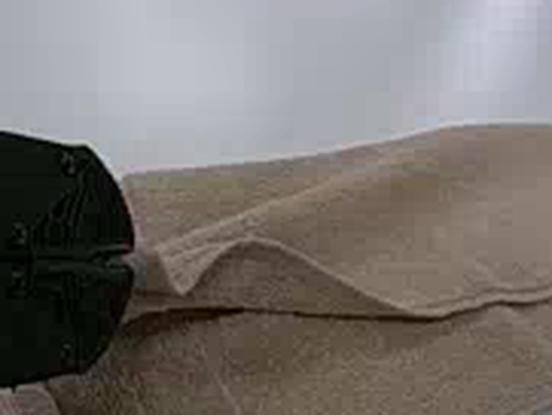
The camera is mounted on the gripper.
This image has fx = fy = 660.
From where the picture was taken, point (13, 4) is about 49.9 centimetres away.
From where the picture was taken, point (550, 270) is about 31.9 centimetres away.
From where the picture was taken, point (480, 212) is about 35.8 centimetres away.
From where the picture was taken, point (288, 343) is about 25.7 centimetres away.
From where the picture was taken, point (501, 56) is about 60.9 centimetres away.
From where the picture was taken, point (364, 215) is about 32.8 centimetres away.
